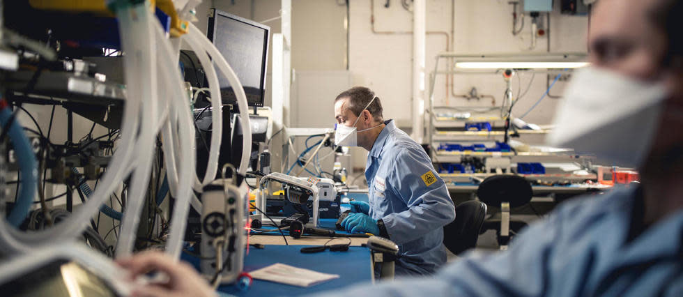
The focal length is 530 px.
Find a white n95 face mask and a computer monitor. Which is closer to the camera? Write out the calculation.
White n95 face mask: pixel (608, 117), depth: about 76.1 cm
Computer monitor: pixel (241, 54), depth: about 192.0 cm
Compare the depths: 76.1 < 192.0
Closer to the camera: white n95 face mask
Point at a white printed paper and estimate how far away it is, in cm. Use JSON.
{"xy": [291, 275], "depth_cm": 132.1}
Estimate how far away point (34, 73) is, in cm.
101.7
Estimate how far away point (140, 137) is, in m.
0.953
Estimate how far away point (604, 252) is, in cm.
78.7
